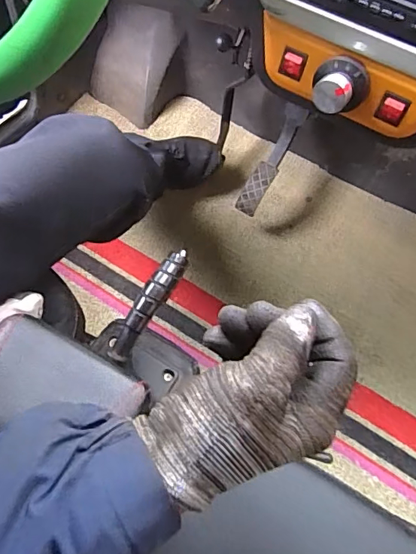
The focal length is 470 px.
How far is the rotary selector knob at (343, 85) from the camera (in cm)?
46.7
